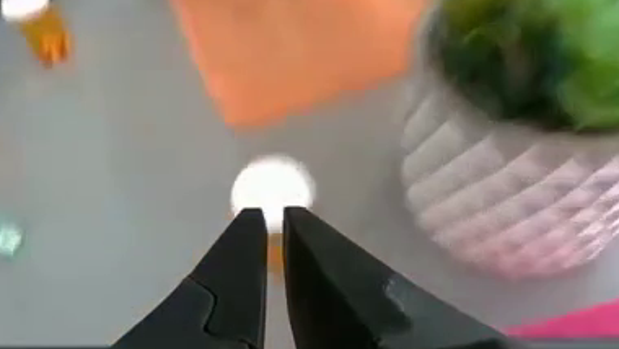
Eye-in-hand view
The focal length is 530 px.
**Please compare the surface at column 351, row 88 and the surface at column 92, row 313 and say which is nearer to the camera. Tell me briefly.**
The surface at column 92, row 313 is closest.

**When you look at this photo, can you tell me which of the two, the surface at column 484, row 237 or the surface at column 406, row 31, is positioned farther away from the camera that took it? Tell me briefly.**
The surface at column 406, row 31, I'd say.

**I want to know how far the surface at column 393, row 155 is from the camera. (in centimetres) Tell me briefly.**
About 38.8cm.

**How far away does the surface at column 386, row 178 sit from the point where this was shot (centimetres)? Tell me briefly.**
Estimated at 37.8cm.

